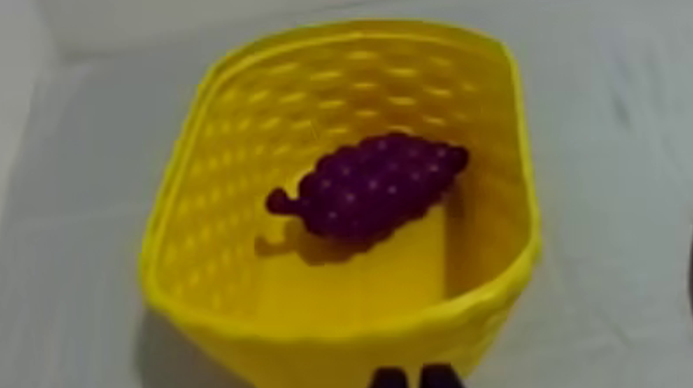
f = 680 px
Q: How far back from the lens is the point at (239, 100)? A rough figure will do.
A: 44 cm
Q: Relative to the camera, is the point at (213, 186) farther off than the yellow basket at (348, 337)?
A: Yes
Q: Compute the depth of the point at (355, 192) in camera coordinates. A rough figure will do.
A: 41 cm
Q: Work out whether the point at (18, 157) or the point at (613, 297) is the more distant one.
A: The point at (18, 157)
